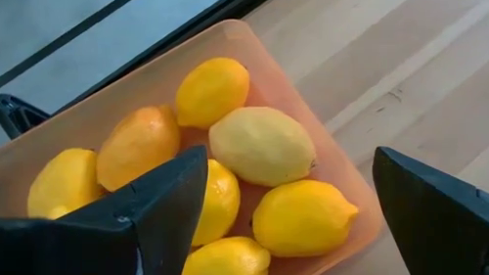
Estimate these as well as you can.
which way to nudge the arm for the yellow lemon at x=220, y=207, left or right Answer: left
Figure out if the end effector must move up or down in its own image frame to point at the yellow lemon at x=220, y=207. Answer: down
After a 0.11m push forward along its pointing axis, is the end effector still shy of the yellow lemon at x=220, y=207? Return a boolean. Answer: false
